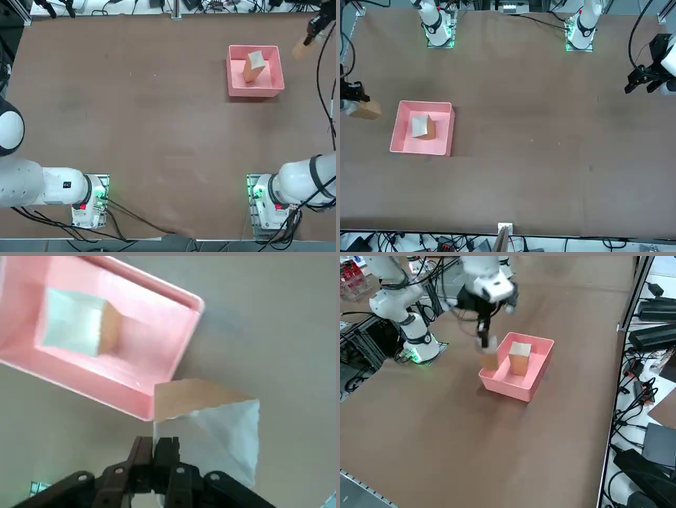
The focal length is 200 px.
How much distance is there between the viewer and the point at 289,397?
0.462 m

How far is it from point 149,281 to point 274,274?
0.243 meters

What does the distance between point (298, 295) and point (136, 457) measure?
1.470ft

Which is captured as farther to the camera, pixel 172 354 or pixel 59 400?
pixel 59 400

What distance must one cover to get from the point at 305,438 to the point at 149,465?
20.53 inches

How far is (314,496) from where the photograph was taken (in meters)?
0.542

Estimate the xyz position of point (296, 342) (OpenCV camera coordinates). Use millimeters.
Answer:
(267, -87, 425)

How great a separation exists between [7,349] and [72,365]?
0.118 m

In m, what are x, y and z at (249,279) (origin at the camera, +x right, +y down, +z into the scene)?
(0.156, -0.206, 0.393)

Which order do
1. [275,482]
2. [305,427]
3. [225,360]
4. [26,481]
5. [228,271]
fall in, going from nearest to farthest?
[228,271] → [225,360] → [305,427] → [275,482] → [26,481]

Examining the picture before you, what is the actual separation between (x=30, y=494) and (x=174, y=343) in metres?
0.615

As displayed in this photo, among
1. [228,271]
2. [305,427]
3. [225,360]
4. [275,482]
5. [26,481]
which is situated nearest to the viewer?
[228,271]

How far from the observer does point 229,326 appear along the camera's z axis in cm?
42.2

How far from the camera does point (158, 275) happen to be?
400 millimetres

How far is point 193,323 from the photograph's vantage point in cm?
33.7

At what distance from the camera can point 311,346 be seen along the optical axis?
16.74 inches

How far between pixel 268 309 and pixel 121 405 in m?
0.352

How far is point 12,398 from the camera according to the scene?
502 mm

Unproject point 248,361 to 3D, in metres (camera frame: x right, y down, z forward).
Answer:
(0.172, -0.050, 0.442)

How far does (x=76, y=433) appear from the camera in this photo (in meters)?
0.523

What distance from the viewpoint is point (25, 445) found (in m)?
0.545

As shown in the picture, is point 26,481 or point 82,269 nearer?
point 82,269

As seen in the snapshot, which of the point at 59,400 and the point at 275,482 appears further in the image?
the point at 275,482
